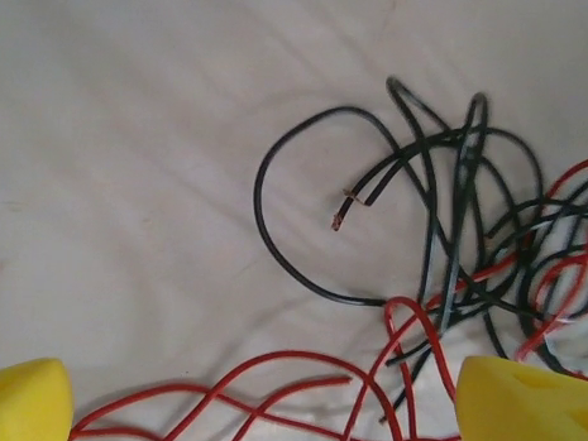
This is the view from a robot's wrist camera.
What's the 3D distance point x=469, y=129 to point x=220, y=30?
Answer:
~4.6 inches
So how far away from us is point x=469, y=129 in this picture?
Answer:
~8.9 inches
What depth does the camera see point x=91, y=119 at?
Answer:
~7.5 inches
